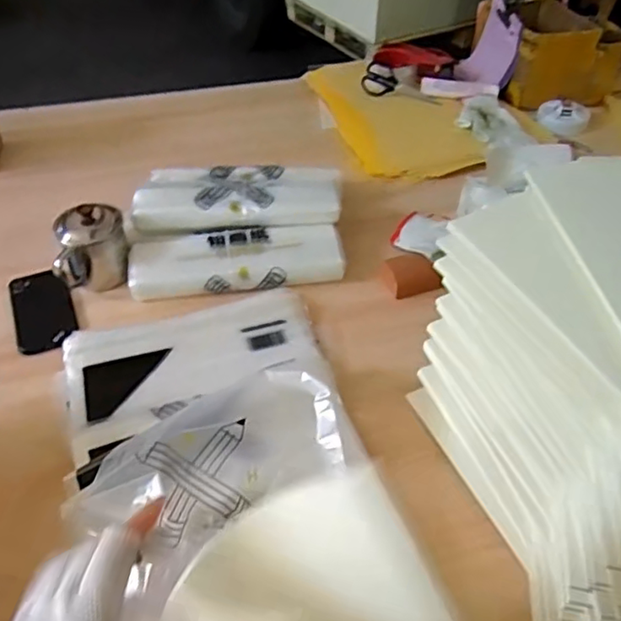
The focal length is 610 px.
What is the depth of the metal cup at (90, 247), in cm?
85.0
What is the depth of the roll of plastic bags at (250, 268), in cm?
86.0
